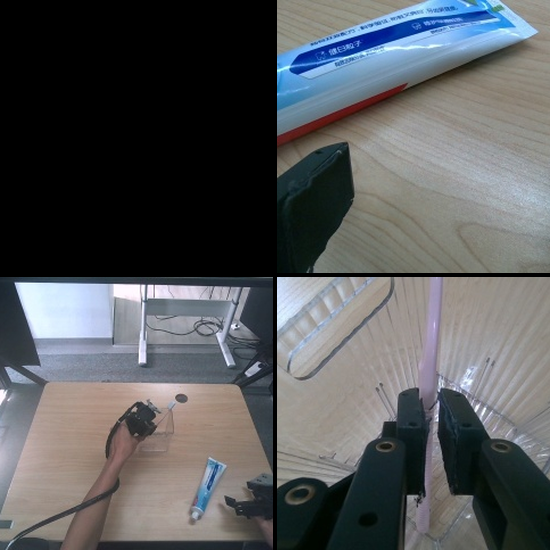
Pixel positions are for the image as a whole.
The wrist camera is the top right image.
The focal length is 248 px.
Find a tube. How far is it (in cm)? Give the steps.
Location: (348, 68)
Edges: (342, 31), (372, 103)
Apparent size = √((372 − 342)² + (103 − 31)²) = 78 px
Actual size ≈ 3.7 cm
Distance = focal length × actual size ÷ apparent size = 248 × 3.7 ÷ 78 = 11.8 cm
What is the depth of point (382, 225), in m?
0.11
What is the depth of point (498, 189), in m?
0.11
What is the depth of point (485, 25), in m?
0.14
